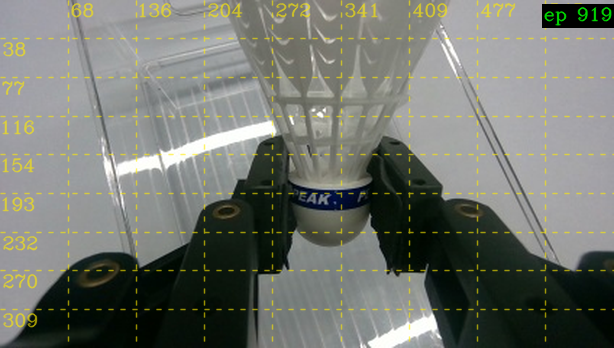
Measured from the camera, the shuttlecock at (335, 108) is eight centimetres away.
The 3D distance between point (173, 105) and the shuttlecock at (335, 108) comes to sixteen centimetres.
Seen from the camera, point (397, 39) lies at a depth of seven centimetres.
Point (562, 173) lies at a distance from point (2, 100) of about thirty-seven centimetres.
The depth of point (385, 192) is nine centimetres.
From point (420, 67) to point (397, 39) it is eighteen centimetres.
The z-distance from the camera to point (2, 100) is nineteen centimetres.
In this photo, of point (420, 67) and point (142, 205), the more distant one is point (420, 67).
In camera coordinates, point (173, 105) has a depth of twenty centimetres.
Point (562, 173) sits twenty-two centimetres from the camera.
